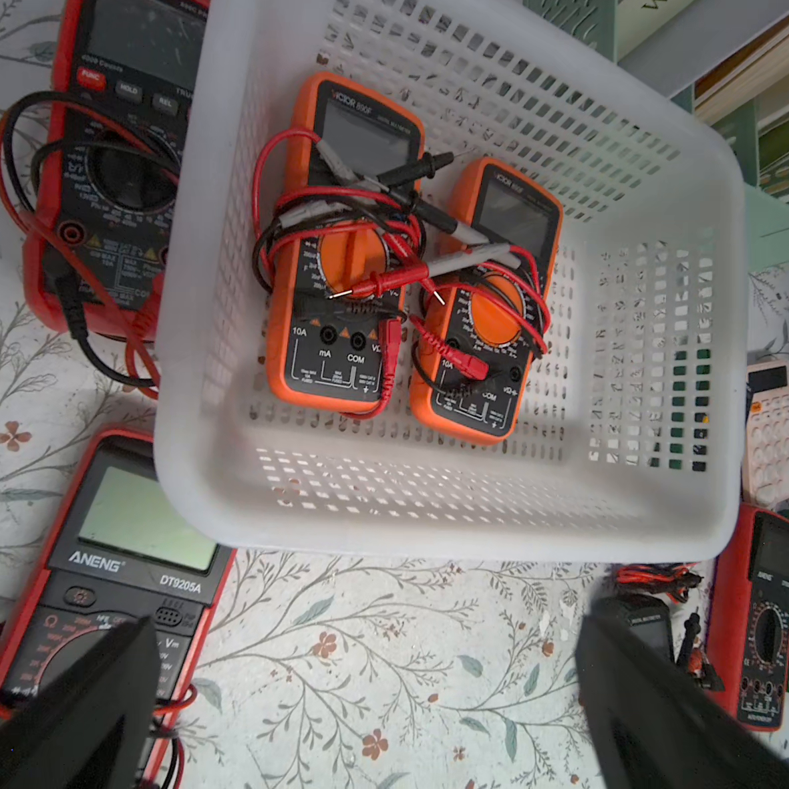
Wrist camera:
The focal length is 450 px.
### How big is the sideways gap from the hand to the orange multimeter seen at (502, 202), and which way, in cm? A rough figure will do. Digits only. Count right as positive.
9

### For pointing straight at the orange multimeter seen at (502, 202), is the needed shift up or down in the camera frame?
up

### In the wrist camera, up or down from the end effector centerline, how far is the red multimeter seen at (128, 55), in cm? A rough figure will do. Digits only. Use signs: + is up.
12

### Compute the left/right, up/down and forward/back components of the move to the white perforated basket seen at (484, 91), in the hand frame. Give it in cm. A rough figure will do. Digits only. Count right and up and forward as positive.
[7, 11, 25]

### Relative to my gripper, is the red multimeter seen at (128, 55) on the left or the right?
left

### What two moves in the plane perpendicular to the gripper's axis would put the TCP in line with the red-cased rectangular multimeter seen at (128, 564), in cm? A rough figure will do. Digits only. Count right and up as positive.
[-11, -8]

